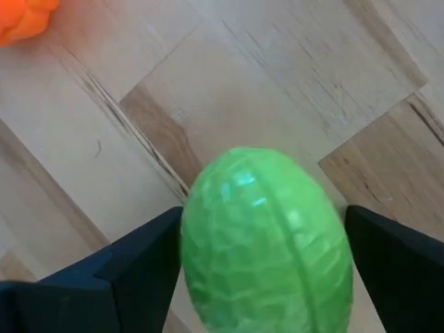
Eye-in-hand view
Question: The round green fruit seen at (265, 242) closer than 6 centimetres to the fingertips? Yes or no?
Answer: Yes

